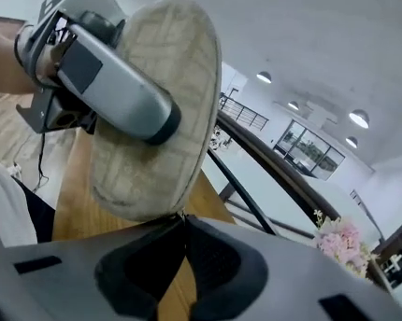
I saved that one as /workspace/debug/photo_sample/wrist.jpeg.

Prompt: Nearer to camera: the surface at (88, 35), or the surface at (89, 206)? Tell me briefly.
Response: That would be the surface at (88, 35).

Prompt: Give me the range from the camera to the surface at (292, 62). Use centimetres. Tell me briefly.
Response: It's roughly 327.3 cm from the lens.

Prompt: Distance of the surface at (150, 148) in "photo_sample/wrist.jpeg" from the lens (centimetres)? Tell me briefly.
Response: That's 8.7 cm.

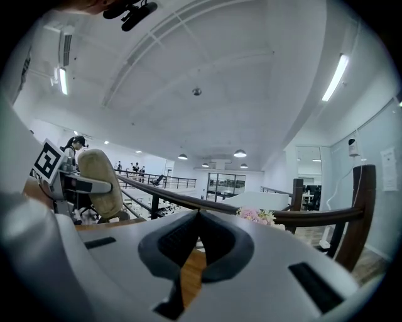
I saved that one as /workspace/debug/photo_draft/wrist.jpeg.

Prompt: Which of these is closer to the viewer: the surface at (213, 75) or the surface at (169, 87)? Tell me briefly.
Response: Looks like the surface at (213, 75).

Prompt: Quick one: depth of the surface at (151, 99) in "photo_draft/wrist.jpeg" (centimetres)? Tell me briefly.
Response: Looks like 254.9 cm.

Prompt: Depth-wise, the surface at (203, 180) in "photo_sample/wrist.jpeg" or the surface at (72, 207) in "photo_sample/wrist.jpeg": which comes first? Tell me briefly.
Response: Pretty sure it's the surface at (72, 207) in "photo_sample/wrist.jpeg".

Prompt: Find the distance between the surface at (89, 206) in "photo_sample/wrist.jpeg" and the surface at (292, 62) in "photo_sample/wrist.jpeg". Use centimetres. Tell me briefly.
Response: About 521.4 cm apart.

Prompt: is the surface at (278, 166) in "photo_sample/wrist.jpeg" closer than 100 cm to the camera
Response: yep

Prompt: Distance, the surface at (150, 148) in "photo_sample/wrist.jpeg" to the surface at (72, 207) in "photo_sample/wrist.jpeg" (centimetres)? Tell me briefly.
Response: It comes to 40.3 cm.

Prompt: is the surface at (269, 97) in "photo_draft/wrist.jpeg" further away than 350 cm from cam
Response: nope

